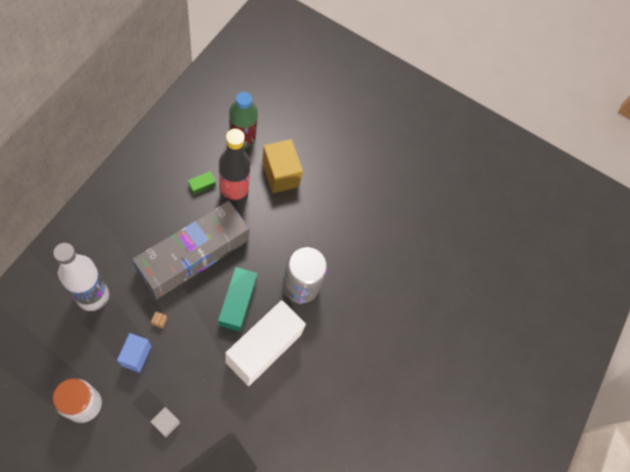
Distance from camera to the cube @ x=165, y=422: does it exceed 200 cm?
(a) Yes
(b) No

b

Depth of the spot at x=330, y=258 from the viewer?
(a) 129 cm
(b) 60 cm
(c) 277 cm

a

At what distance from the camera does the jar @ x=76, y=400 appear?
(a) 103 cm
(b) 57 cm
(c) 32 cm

a

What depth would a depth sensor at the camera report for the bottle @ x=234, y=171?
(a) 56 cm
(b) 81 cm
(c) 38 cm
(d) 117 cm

d

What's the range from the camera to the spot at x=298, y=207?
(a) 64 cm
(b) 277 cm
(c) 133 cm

c

